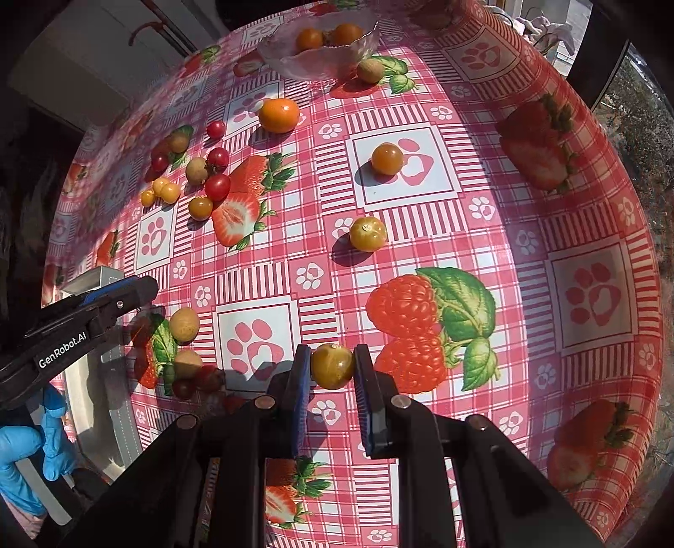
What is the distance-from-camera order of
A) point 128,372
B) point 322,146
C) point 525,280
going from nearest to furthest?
1. point 525,280
2. point 322,146
3. point 128,372

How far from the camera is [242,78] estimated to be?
24.1 cm

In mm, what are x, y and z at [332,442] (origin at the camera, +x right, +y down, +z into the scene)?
(1, 109, 159)

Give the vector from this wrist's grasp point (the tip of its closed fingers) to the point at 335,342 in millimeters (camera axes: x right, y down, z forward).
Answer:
(2, 0, 41)

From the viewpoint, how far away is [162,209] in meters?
0.236

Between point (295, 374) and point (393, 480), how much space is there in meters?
0.132

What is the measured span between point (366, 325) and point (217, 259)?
0.133 m

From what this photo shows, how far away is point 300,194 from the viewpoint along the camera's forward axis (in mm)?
191

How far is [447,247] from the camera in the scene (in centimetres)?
15.9

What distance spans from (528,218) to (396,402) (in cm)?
16.4

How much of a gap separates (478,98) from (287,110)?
0.173 metres

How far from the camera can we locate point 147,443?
8.10 inches

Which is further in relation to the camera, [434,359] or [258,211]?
[258,211]

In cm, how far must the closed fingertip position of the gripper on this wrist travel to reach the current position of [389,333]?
5.0

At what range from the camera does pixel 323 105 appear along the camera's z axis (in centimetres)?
20.0

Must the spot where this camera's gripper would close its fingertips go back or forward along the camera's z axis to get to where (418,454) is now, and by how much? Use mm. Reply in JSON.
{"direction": "back", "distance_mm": 78}

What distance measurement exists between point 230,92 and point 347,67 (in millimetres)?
162

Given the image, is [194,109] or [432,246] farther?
[194,109]

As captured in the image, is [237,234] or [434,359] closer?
[434,359]

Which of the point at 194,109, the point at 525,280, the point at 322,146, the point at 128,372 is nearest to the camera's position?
the point at 525,280

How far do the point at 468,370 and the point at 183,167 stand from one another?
33.1 centimetres

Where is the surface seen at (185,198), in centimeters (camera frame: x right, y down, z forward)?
(-15.1, -9.2, 22.7)

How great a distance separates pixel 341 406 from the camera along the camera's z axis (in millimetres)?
163

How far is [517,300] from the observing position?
0.141 metres

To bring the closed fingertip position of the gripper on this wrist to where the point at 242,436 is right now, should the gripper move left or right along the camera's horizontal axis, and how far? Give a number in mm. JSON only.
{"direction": "left", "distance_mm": 25}

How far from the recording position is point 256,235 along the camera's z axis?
0.637 ft

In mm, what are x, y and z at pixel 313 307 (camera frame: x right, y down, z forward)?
(-12, 14, 177)
